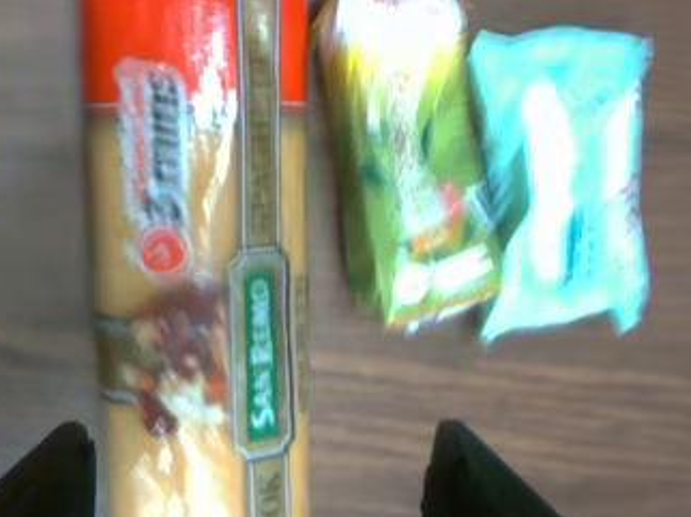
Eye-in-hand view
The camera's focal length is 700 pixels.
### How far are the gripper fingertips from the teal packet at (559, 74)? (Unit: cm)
approximately 23.8 cm

